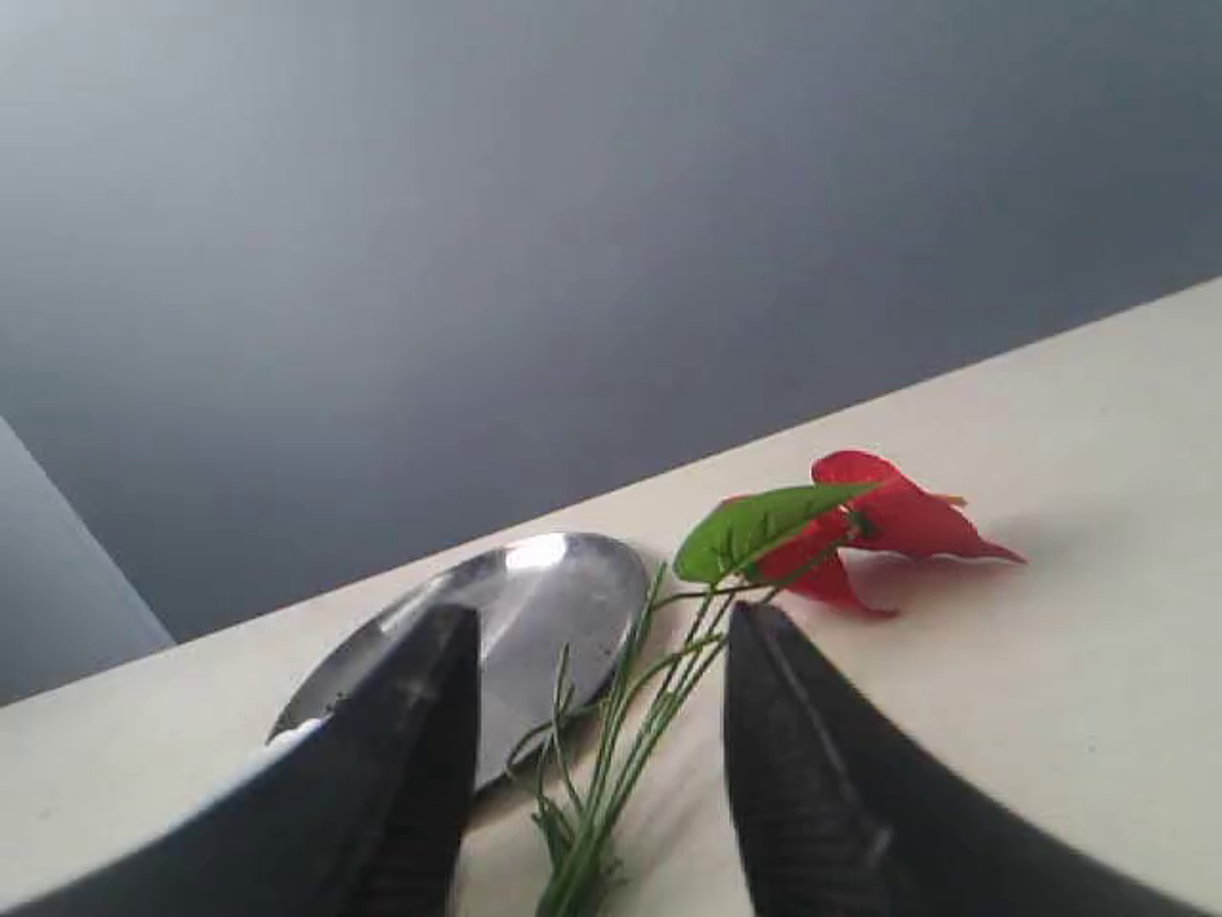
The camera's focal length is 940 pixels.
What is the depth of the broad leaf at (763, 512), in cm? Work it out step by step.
Actual size ≈ 2.8 cm
Opposite edges: (752, 495), (783, 544)
Size in the image = √((783 − 752)² + (544 − 495)²) = 58 px
Depth = focal length × actual size ÷ size in the image = 940 × 2.8 ÷ 58 = 45.4 cm
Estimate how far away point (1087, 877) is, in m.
0.07
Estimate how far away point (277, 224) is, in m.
1.03
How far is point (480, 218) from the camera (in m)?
0.98
